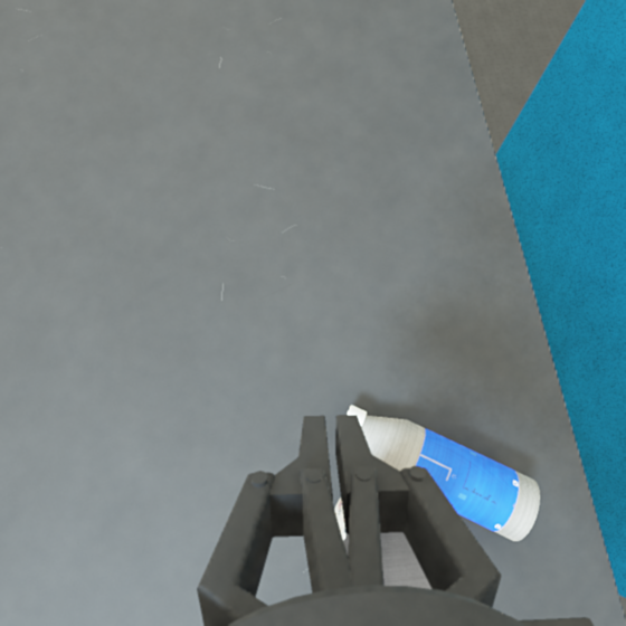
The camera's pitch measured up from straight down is 19 degrees.
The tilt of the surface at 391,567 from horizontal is 0 degrees.
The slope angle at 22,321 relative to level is 0 degrees.
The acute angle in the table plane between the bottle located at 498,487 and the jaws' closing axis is 27 degrees.
